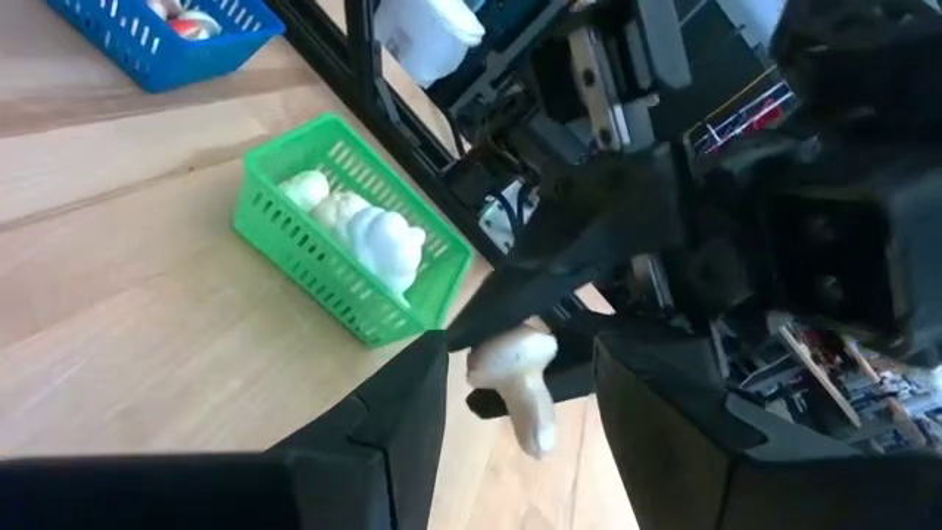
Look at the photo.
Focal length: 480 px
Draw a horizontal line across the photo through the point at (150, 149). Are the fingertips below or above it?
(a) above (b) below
b
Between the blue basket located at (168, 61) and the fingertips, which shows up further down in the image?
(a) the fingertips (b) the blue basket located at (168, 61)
a
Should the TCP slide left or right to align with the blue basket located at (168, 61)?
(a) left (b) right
a
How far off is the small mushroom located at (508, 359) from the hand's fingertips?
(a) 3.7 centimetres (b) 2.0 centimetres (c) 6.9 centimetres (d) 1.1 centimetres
a
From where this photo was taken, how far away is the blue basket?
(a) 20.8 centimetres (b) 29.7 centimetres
b
